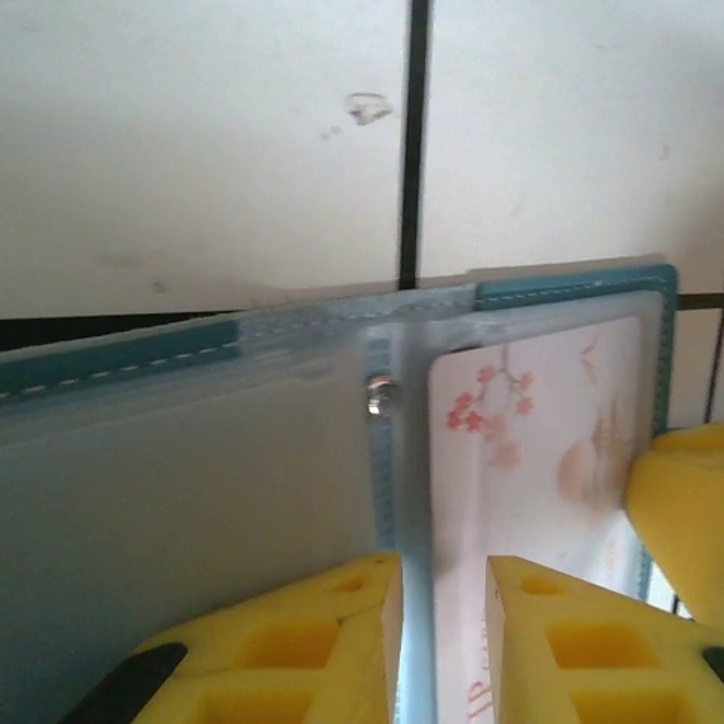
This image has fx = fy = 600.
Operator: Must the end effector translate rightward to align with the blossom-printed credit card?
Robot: yes
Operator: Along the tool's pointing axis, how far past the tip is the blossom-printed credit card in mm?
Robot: About 33 mm along the axis.
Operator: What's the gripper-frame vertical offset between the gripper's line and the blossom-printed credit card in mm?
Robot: That's 7 mm up, gripper frame.
